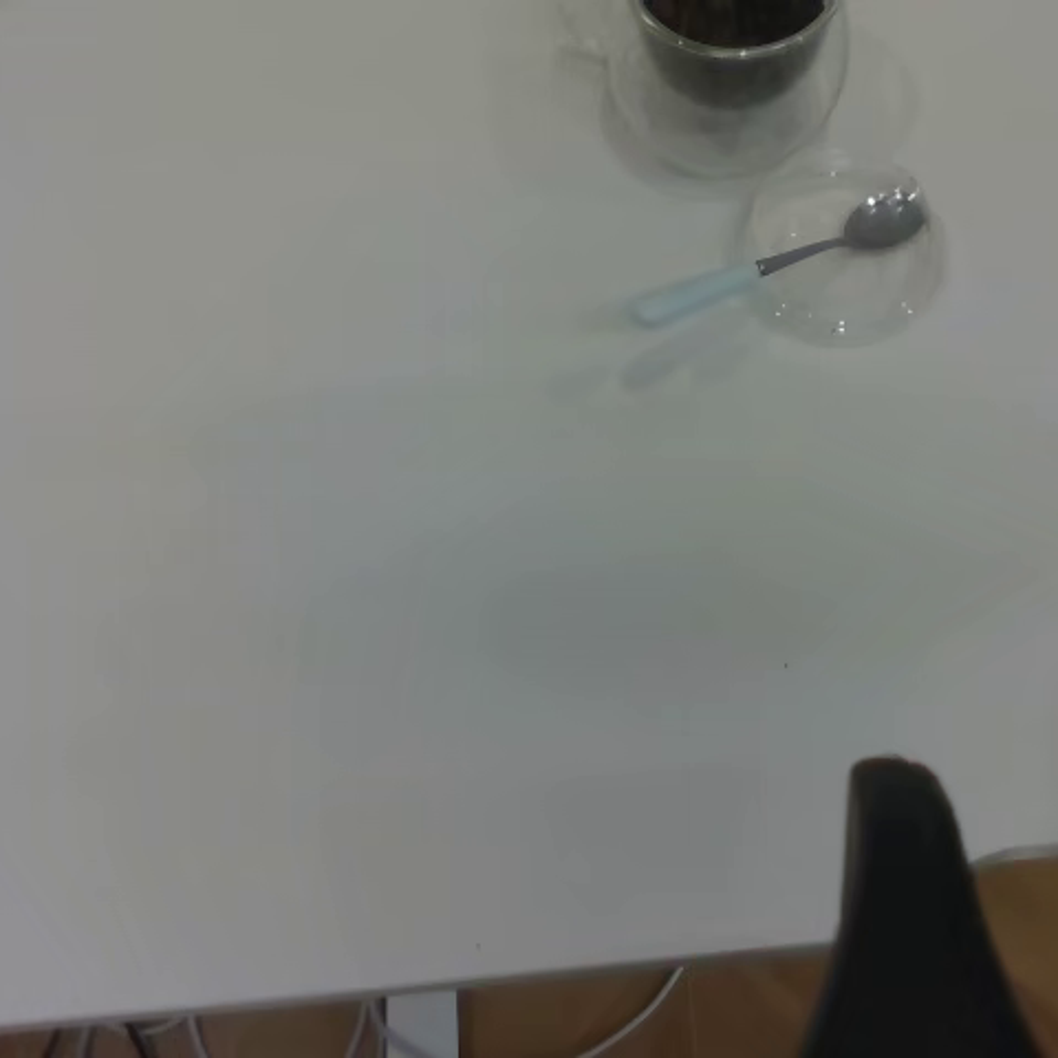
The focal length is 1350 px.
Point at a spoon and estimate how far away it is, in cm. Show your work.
Pixel: (889, 219)
Opposite edges: (644, 325), (921, 205)
Span in the image = √((921 - 644)² + (325 - 205)²) = 302 px
Real span ≈ 12.9 cm
Distance = focal length · real span / span in the image = 1350 · 12.9 / 302 = 57.7 cm
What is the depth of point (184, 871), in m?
0.462
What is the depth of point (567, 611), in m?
0.500
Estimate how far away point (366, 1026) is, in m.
1.201
